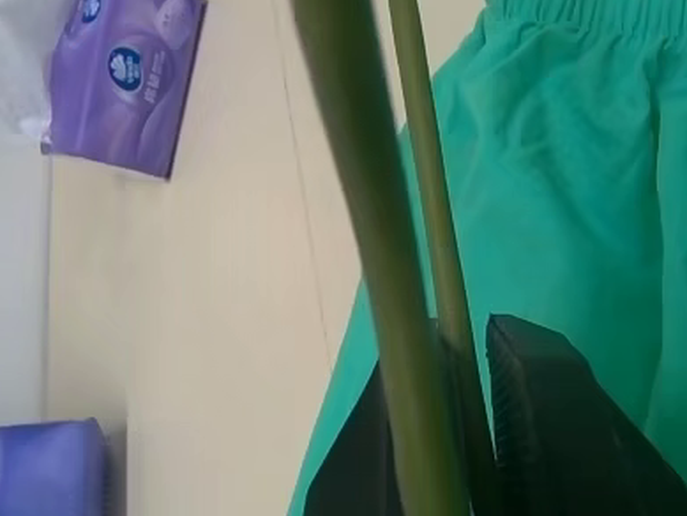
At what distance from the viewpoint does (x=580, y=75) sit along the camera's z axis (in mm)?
169

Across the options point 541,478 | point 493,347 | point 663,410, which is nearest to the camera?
point 541,478

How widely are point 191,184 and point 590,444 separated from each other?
1.242 ft

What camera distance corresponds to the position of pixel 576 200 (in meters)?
0.161

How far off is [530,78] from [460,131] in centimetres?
3.1

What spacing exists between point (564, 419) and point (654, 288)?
9.2cm

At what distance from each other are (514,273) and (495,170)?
0.027 m

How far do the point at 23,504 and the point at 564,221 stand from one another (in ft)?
1.144

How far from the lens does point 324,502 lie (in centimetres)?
6.7

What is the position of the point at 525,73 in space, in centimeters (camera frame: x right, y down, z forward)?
(4.6, -4.7, 17.4)

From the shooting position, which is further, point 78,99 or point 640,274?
point 78,99

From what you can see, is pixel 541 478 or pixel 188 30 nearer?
pixel 541 478

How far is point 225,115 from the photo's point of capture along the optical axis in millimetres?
400

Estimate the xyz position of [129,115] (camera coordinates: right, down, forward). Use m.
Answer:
(-0.126, -0.085, 0.426)

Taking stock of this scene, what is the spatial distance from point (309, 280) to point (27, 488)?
0.708 feet

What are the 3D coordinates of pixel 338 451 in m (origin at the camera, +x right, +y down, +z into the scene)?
(0.000, 0.020, 0.072)

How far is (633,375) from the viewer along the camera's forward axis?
0.484 feet

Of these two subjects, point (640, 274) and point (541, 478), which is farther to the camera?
point (640, 274)

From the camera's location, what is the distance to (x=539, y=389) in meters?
0.073

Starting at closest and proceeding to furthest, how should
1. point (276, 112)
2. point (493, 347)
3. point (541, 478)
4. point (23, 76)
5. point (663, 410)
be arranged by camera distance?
point (541, 478), point (493, 347), point (663, 410), point (276, 112), point (23, 76)

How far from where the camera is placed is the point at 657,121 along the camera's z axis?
15.8 centimetres

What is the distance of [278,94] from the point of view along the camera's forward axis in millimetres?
354

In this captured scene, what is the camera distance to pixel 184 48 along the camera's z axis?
0.440 m
